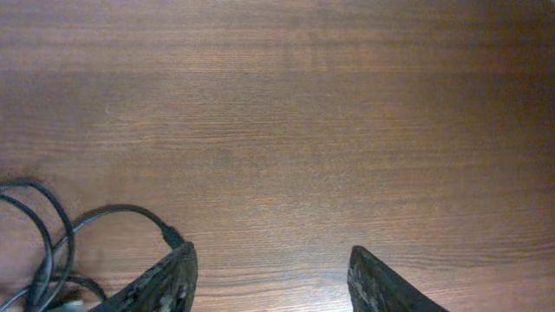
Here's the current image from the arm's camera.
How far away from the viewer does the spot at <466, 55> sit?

17.3 inches

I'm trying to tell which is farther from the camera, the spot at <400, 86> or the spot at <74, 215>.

The spot at <400, 86>

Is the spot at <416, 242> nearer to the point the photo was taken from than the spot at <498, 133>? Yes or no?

Yes

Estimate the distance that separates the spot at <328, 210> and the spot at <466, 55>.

13.4 inches

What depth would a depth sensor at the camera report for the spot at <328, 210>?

13.6 inches

